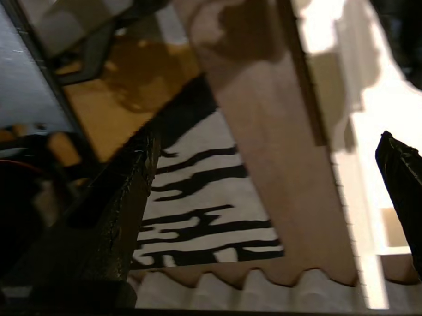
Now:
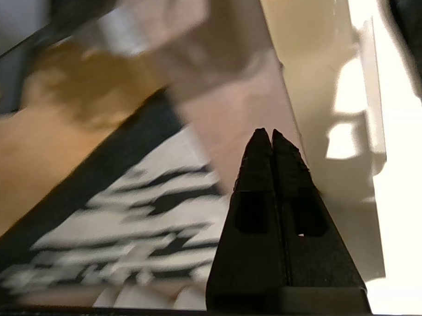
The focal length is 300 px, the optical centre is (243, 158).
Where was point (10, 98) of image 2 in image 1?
[94, 67]
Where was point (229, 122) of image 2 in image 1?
[255, 107]
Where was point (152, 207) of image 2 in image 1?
[180, 191]
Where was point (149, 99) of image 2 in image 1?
[184, 87]
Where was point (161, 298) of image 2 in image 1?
[181, 286]
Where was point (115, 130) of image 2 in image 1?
[154, 114]
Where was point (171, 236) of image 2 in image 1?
[196, 218]
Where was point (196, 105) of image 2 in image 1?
[227, 91]
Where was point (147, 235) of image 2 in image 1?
[174, 217]
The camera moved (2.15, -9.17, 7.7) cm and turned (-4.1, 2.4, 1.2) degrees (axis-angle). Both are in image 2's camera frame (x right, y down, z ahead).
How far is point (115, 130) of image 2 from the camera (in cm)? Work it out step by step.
Same point in image 1: (154, 114)
Lens distortion: small
Without the rotation = (154, 114) rotated by (4.1, -2.4, -1.2) degrees = (138, 93)
Shift in y = 93 - 130 = -37 px
Pixels from centre = 93 - 158 = -65 px
Depth = (focal length * move down - pixels from centre * move ahead) / shift = (300 * (-9.17) - (-65) * 7.7) / (-37) = (-2751 - (-500.5)) / (-37) = -2250.5 / (-37) = 60.8 cm
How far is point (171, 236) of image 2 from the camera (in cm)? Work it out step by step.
Same point in image 1: (196, 218)
Lens distortion: small
Without the rotation = (196, 218) rotated by (4.1, -2.4, -1.2) degrees = (185, 197)
Shift in y = 197 - 236 = -39 px
Pixels from centre = 197 - 158 = 39 px
Depth = (focal length * move down - pixels from centre * move ahead) / shift = (300 * (-9.17) - 39 * 7.7) / (-39) = (-2751 - 300.3) / (-39) = -3051.3 / (-39) = 78.2 cm
